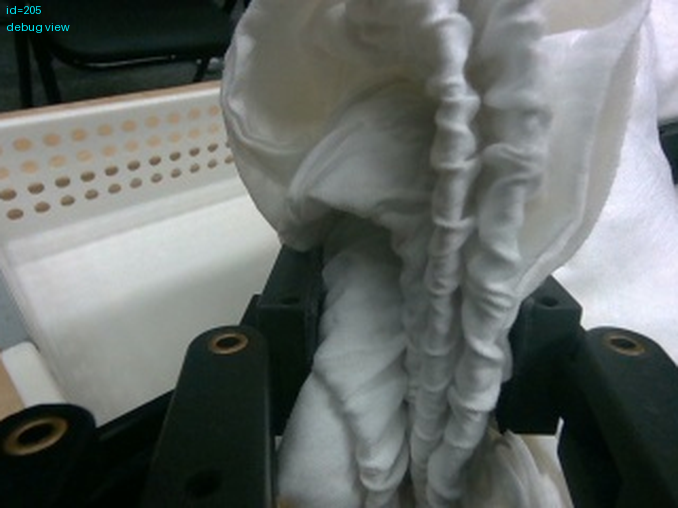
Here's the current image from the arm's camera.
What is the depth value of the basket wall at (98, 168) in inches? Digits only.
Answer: 12.2
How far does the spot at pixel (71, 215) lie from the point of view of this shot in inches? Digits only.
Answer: 12.5
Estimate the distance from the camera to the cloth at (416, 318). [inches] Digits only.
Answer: 3.1
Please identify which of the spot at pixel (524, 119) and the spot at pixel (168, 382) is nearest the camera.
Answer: spot at pixel (524, 119)
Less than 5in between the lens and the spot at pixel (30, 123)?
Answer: No.
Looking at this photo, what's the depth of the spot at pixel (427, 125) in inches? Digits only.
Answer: 2.9
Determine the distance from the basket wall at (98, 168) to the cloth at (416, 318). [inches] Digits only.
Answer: 11.6
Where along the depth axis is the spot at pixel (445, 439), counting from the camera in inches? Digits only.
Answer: 3.1
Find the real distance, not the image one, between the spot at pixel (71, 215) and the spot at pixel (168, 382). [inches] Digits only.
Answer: 5.5
